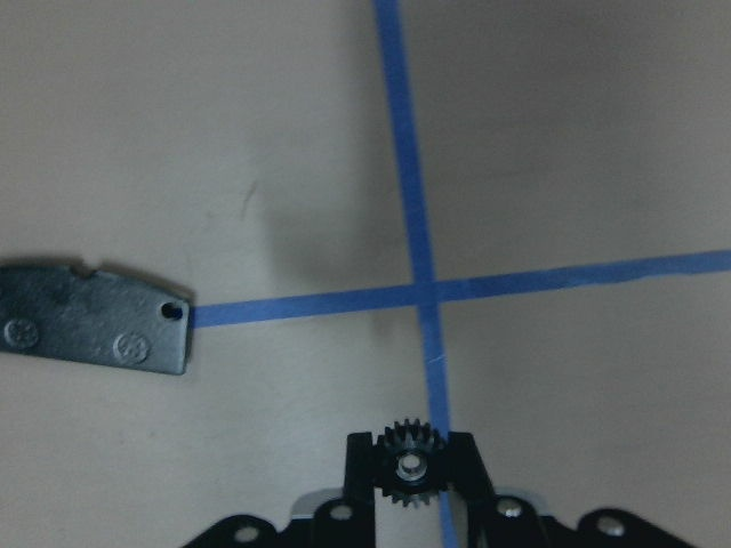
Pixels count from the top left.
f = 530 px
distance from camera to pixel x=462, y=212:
0.241 metres
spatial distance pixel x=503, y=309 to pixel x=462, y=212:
0.050 metres
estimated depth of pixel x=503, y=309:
0.250 metres
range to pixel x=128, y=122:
0.231 metres
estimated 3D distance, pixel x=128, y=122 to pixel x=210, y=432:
0.149 metres
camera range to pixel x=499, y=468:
0.268 metres
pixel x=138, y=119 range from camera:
0.231 metres
